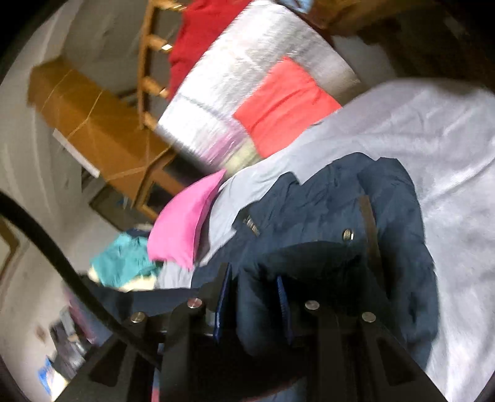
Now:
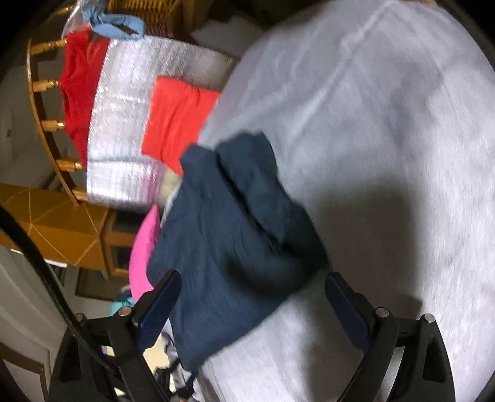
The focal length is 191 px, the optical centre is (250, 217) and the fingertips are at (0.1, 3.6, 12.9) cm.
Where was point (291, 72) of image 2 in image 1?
[444, 132]
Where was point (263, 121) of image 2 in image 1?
[407, 158]
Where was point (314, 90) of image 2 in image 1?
[463, 162]
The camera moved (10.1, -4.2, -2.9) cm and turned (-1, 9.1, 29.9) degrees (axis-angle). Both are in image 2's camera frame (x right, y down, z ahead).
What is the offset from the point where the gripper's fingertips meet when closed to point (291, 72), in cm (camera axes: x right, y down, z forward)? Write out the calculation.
Same point in image 1: (444, 132)
Lens distortion: too large to triangulate
Depth by eye ≈ 20.0 cm
Right of the camera ≈ 5.6 cm
Down from the camera ≈ -19.8 cm
From the fingertips = (right, down, depth) − fingertips = (5.6, -19.8, 20.0) − (0.1, 3.6, 12.9) = (5.5, -23.4, 7.1) cm
Between the fingers? no
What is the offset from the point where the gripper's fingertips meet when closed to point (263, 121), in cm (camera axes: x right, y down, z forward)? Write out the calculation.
Same point in image 1: (407, 158)
Lens distortion: too large to triangulate
Depth by eye ≈ 24.7 cm
Right of the camera ≈ 1.9 cm
Down from the camera ≈ -13.7 cm
From the fingertips = (right, down, depth) − fingertips = (1.9, -13.7, 24.7) − (0.1, 3.6, 12.9) = (1.8, -17.3, 11.8) cm
Between the fingers? no
